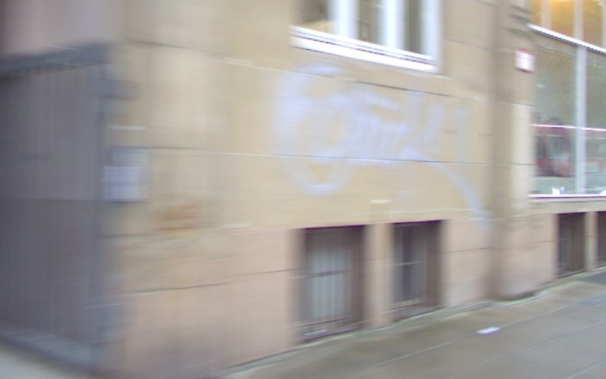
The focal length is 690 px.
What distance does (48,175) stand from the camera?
458cm

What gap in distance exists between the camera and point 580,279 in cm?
846

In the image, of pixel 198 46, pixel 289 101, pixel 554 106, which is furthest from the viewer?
pixel 554 106

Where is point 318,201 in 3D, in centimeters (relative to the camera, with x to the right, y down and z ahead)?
(11, 9, 543)

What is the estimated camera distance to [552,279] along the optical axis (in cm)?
837

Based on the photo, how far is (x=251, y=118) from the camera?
490 cm

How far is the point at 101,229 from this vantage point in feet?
13.7

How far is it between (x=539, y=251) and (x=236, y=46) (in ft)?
14.6

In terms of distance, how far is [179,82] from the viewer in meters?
4.22

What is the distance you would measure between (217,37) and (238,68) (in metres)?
0.37

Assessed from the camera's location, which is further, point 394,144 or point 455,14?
point 455,14

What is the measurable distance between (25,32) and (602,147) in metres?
9.08

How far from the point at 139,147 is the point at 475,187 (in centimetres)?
407

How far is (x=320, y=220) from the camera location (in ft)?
18.0

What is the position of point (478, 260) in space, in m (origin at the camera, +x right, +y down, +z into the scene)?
(1.74, 0.69, 7.20)

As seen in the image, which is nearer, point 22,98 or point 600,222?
point 22,98

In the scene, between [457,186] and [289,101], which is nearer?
[289,101]

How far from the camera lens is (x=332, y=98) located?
18.2 feet

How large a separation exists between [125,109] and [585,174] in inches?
350

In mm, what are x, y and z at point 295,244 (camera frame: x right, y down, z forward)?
(-83, 472, 6292)

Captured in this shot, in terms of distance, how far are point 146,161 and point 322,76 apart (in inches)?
73.4

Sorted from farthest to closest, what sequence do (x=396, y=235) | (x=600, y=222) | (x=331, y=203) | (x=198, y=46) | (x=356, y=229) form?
1. (x=600, y=222)
2. (x=396, y=235)
3. (x=356, y=229)
4. (x=331, y=203)
5. (x=198, y=46)

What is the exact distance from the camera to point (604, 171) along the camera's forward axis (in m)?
11.1
